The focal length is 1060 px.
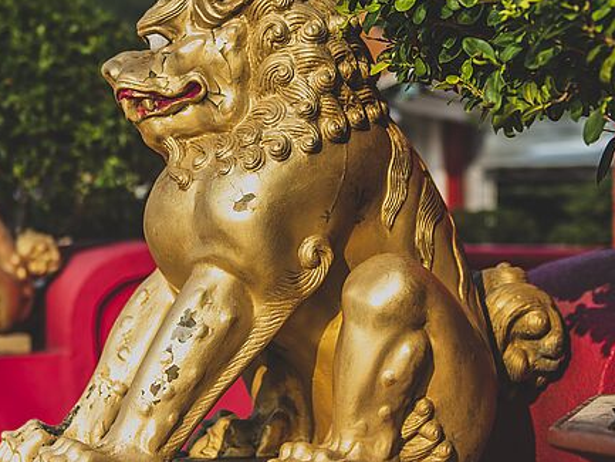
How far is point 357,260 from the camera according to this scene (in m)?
2.08

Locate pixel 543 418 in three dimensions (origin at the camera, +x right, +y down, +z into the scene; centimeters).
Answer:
(52, 42, 241)

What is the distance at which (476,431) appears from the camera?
2.10 m

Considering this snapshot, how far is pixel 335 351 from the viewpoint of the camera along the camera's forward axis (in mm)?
2070

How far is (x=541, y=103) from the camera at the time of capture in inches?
68.9

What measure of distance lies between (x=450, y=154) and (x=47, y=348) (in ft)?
48.3

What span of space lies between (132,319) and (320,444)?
0.48 meters

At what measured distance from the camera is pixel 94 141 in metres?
5.72

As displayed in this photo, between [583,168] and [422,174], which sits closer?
[422,174]

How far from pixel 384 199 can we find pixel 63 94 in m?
3.93

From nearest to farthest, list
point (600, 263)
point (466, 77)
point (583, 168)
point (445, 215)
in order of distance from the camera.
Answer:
point (466, 77), point (445, 215), point (600, 263), point (583, 168)

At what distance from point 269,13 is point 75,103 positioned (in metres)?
3.88

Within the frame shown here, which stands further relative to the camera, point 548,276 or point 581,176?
point 581,176

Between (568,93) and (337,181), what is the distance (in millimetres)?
452

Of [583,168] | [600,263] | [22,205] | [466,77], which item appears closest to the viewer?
[466,77]

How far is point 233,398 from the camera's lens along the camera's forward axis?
3.50 m

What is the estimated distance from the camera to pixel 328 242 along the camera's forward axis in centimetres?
201

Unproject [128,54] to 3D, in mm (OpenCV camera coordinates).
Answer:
(-358, -353, 2105)

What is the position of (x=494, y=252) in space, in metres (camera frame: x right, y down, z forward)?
(0.69, 0.08, 4.00)

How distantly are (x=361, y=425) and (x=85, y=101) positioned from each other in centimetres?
417

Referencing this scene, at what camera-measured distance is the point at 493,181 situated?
19.2 meters

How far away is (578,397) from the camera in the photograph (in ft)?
7.61

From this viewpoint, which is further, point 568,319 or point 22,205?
point 22,205
